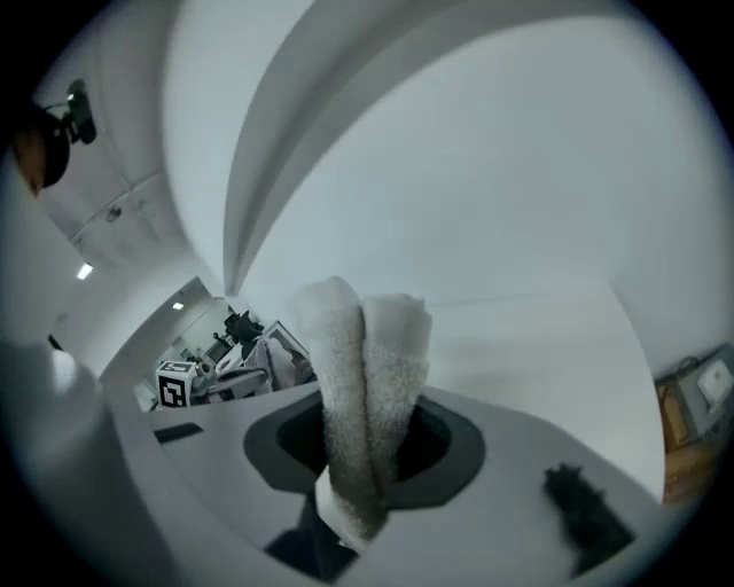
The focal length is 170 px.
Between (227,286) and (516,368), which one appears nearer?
(516,368)

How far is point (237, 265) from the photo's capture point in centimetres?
135.5

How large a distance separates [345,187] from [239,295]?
2.652m

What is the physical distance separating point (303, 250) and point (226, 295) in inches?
108.44

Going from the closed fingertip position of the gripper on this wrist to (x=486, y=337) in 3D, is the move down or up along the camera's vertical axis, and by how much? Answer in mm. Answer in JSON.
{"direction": "down", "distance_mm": 48}

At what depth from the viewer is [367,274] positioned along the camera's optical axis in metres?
0.593

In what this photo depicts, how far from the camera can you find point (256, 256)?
1.013 metres

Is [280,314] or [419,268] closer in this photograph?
[419,268]

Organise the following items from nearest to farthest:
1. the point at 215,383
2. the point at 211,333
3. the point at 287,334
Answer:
the point at 215,383 → the point at 287,334 → the point at 211,333

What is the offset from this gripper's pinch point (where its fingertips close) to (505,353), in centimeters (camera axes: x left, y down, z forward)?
(-28.1, 7.0, 17.6)

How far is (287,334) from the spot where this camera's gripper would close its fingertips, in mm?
2042

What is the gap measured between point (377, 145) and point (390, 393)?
1.418ft

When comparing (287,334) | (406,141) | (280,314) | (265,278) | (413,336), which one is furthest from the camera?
(287,334)

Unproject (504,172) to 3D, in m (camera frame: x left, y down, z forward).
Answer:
(-0.245, -0.215, 0.226)

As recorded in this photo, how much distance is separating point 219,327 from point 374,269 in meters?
5.457

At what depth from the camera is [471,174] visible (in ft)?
0.855

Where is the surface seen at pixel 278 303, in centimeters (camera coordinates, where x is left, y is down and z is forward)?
(76.5, 9.4, 138.8)

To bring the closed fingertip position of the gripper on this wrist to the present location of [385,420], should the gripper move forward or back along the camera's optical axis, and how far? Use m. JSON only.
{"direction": "back", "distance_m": 0.040}

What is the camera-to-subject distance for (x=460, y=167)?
263mm

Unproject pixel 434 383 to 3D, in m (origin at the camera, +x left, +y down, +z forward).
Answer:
(-0.140, 0.192, 0.327)

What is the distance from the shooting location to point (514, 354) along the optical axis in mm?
268

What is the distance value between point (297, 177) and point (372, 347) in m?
0.591

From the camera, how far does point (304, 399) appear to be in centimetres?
7.1

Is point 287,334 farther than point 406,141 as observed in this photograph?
Yes

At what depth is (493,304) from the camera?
392 mm

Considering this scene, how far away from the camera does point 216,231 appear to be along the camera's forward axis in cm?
74.2

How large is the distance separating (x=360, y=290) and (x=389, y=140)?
0.498 metres
